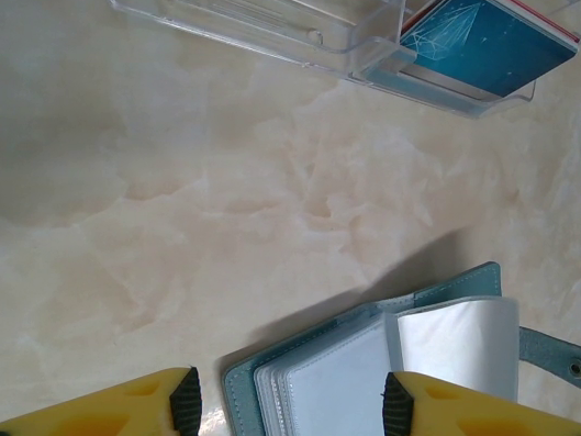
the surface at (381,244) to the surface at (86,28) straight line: 15.1 centimeters
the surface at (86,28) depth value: 13.6 centimeters
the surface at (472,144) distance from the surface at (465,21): 9.2 centimeters
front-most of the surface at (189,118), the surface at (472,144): The surface at (189,118)
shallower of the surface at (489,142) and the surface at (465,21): The surface at (465,21)
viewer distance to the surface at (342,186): 19.6 centimeters
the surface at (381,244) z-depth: 21.3 centimeters
